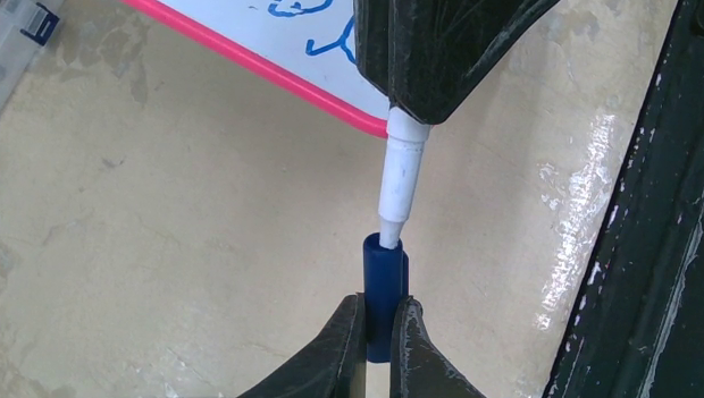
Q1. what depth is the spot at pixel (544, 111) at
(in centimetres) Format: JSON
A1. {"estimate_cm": 36.5}

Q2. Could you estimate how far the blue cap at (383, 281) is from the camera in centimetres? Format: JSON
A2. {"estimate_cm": 13.2}

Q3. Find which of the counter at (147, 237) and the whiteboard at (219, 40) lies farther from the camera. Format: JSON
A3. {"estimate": "counter"}

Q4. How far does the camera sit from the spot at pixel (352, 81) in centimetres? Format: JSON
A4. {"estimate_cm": 21.3}

